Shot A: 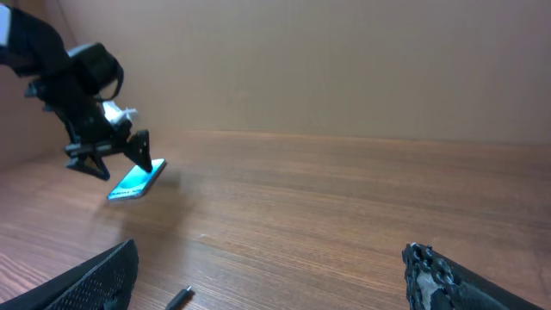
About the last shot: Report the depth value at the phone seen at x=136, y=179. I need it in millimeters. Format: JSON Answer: {"answer_mm": 558}
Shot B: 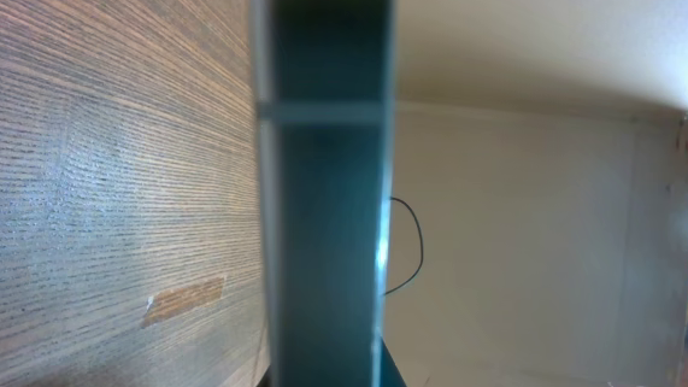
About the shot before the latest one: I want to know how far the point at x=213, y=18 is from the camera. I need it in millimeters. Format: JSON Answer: {"answer_mm": 641}
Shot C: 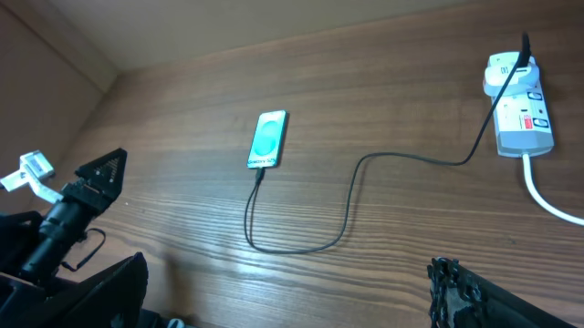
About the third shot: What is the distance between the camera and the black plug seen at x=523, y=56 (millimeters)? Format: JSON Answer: {"answer_mm": 447}
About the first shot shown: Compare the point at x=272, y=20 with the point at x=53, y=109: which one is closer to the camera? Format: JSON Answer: {"answer": "point at x=53, y=109"}
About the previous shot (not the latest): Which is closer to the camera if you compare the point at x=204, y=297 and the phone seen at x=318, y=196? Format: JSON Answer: {"answer": "phone seen at x=318, y=196"}
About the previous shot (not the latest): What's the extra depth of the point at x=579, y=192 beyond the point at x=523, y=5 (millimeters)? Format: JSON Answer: {"answer_mm": 383}
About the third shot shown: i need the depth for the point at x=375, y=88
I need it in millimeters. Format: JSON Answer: {"answer_mm": 615}
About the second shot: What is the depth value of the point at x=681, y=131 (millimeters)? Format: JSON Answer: {"answer_mm": 913}
